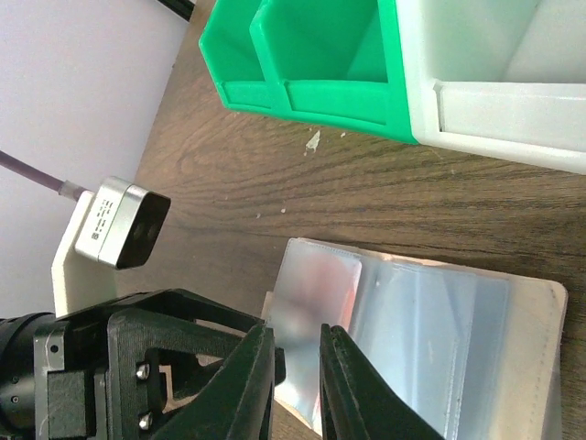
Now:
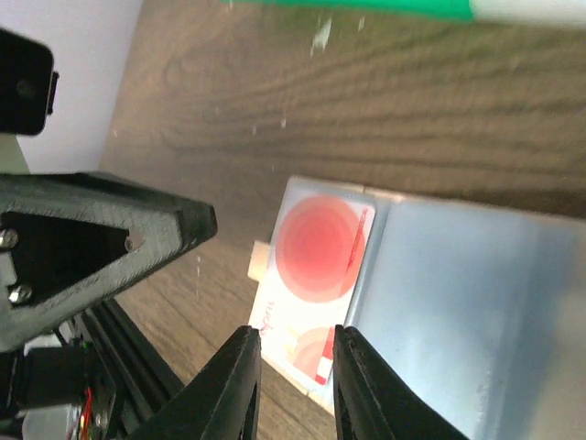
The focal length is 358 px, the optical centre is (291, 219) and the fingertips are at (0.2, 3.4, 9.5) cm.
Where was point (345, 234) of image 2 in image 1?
[338, 287]
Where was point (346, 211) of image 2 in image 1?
[338, 265]
